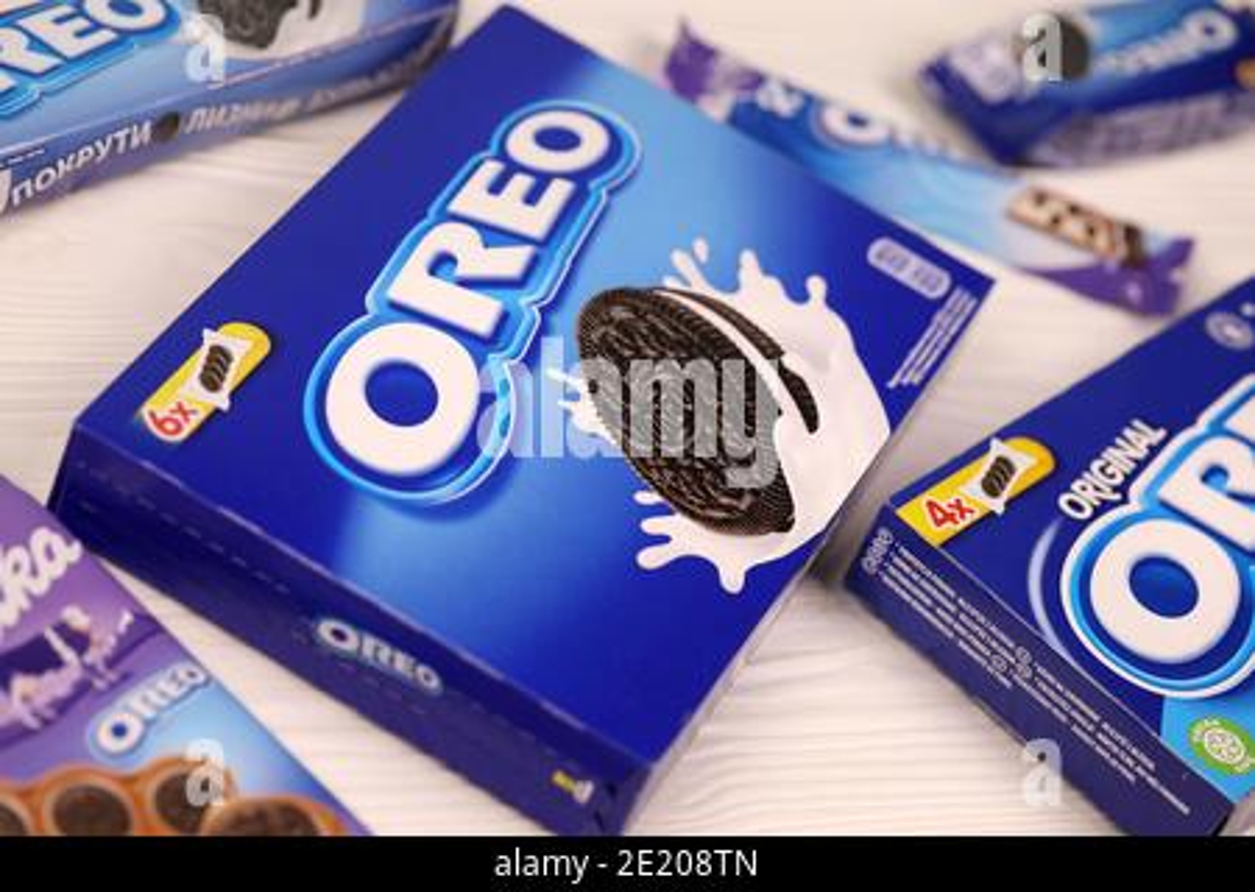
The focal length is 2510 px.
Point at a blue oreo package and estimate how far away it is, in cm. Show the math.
Location: (941, 185)
Opposite edges: (667, 62), (1175, 291)
Size in pixels = sqrt((1175 - 667)^2 + (291 - 62)^2) = 557 px
True size ≈ 15.8 cm
Distance from the camera = focal length * true size / size in pixels = 2510 * 15.8 / 557 = 71.2 cm
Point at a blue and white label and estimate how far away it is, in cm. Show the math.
Location: (464, 308)
Opposite edges: (358, 483), (589, 107)
Size in pixels = sqrt((589 - 358)^2 + (483 - 107)^2) = 441 px
True size ≈ 10.6 cm
Distance from the camera = focal length * true size / size in pixels = 2510 * 10.6 / 441 = 60.3 cm
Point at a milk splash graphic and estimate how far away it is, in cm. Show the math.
Location: (796, 444)
Opposite edges: (726, 589), (812, 277)
Size in pixels = sqrt((812 - 726)^2 + (589 - 277)^2) = 324 px
True size ≈ 7.9 cm
Distance from the camera = focal length * true size / size in pixels = 2510 * 7.9 / 324 = 61.2 cm
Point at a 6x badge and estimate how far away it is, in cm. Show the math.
Location: (204, 383)
Opposite edges: (151, 433), (260, 330)
Size in pixels = sqrt((260 - 151)^2 + (433 - 330)^2) = 150 px
True size ≈ 3.4 cm
Distance from the camera = focal length * true size / size in pixels = 2510 * 3.4 / 150 = 56.9 cm
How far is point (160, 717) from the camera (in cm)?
55.1
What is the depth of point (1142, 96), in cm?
73.6
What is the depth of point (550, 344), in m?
0.601
